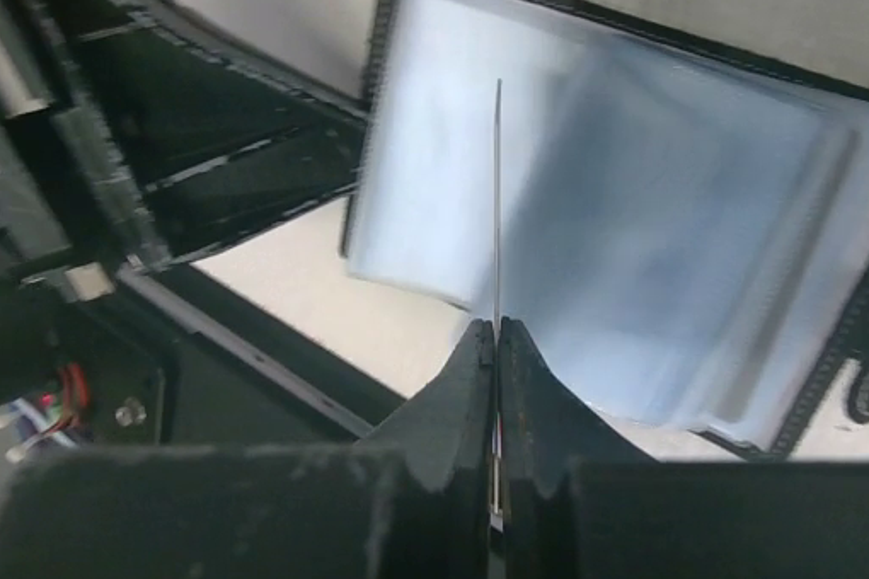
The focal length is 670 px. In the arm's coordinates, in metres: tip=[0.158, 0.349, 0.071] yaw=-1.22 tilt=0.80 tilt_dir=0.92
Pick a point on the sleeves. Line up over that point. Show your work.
Sleeves: pixel (673, 232)
Where the gripper would land: (589, 270)
Offset right in the picture ≈ 0.023 m
Offset up in the picture ≈ 0.013 m
Picture right, in the arm's axes = (cos(yaw), sin(yaw)) = (cos(-1.22), sin(-1.22)) = (0.344, -0.939)
Picture up, in the arm's axes = (-sin(yaw), cos(yaw)) = (0.939, 0.344)
Move = offset right × picture right + offset up × picture up = 0.023 × (0.344, -0.939) + 0.013 × (0.939, 0.344) = (0.020, -0.017) m
Target = tip + move = (0.158, 0.349) + (0.020, -0.017) = (0.178, 0.332) m
Length of the move = √(0.020² + (-0.017)²) = 0.026 m
Lined up to begin with (within 0.02 m)? 0.026 ≥ 0.02, so no
